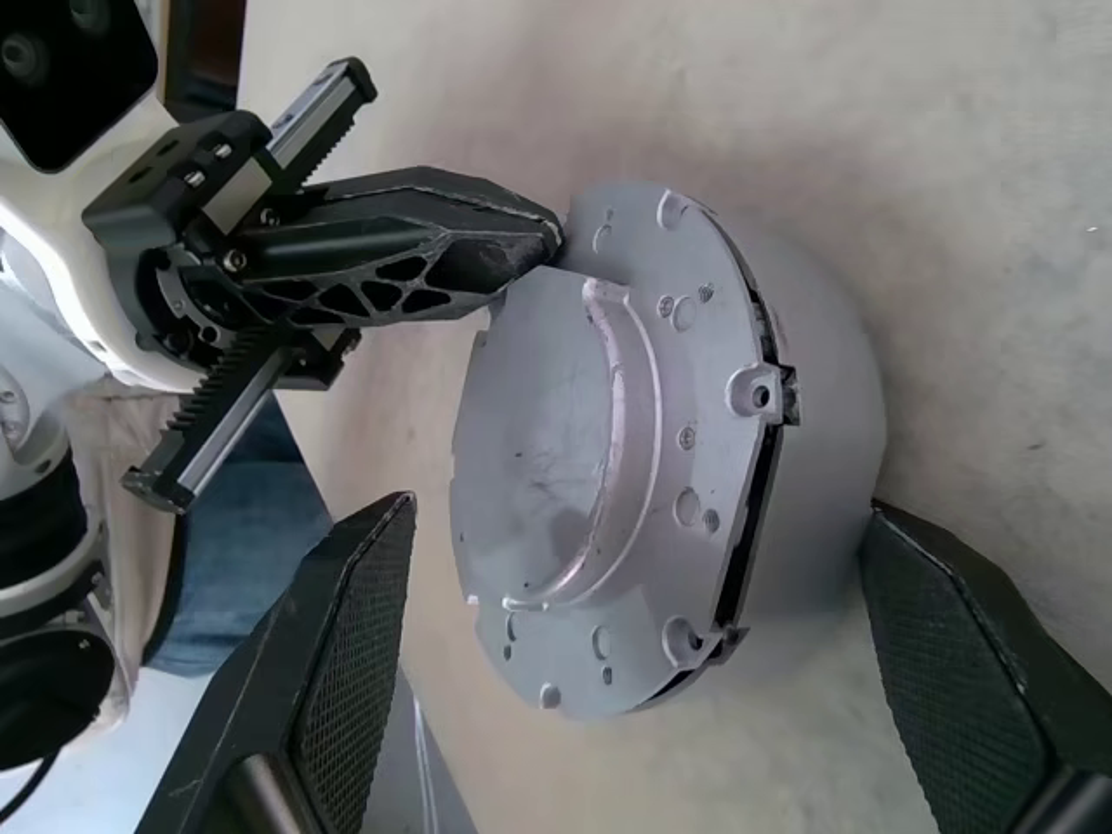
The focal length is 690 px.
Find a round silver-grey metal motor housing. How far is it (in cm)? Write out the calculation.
Location: (669, 442)
Edges: (600, 716), (724, 219)
Size in the image = sqrt((724 - 600)**2 + (716 - 219)**2) = 512 px
Real size ~ 7.3 cm
Depth = focal length * real size / size in the image = 690 * 7.3 / 512 = 9.8 cm
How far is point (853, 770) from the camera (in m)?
0.102
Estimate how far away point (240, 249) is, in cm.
13.9
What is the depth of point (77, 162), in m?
0.142
